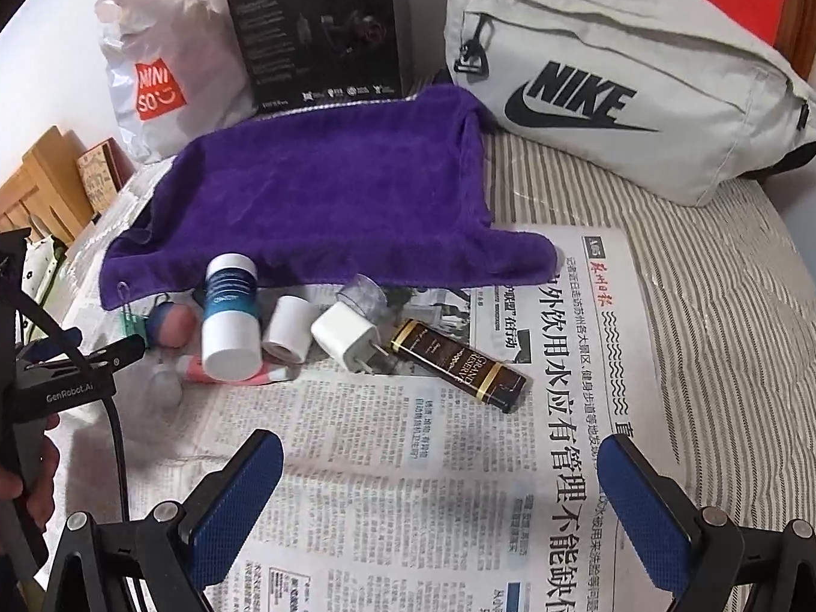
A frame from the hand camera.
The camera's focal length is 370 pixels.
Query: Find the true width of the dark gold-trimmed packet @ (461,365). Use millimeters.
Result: 23 millimeters
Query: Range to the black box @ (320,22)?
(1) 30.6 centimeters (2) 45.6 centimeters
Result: (1) 30.6 centimeters
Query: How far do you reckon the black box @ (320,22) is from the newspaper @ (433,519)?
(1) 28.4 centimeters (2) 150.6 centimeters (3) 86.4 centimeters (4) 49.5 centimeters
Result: (4) 49.5 centimeters
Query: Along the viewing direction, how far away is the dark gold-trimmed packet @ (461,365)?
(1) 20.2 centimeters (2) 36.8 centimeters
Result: (1) 20.2 centimeters
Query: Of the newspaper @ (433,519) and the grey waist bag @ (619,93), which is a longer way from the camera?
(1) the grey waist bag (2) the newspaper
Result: (1) the grey waist bag
